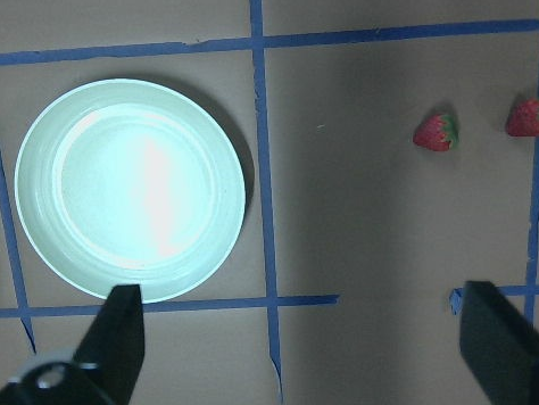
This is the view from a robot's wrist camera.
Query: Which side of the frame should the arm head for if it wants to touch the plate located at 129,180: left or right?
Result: Left.
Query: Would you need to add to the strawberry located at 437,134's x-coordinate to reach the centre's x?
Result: No.
